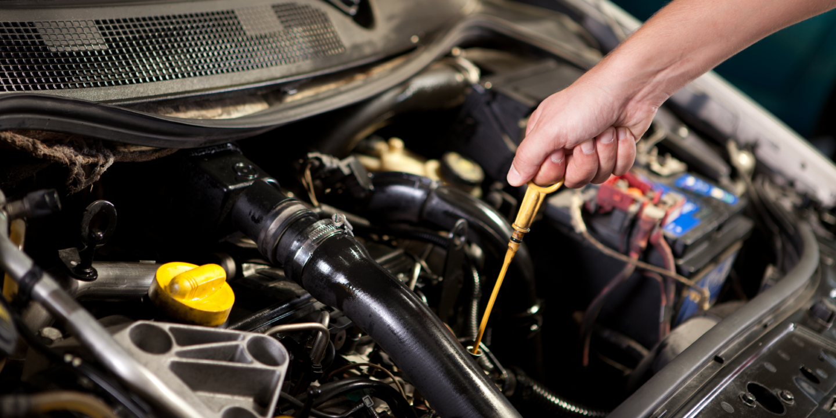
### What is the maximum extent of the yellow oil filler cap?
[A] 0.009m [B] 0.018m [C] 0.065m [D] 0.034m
C

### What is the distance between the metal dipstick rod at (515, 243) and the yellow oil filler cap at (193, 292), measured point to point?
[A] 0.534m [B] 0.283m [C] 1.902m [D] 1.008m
B

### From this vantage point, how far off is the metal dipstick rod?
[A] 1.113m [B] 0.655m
B

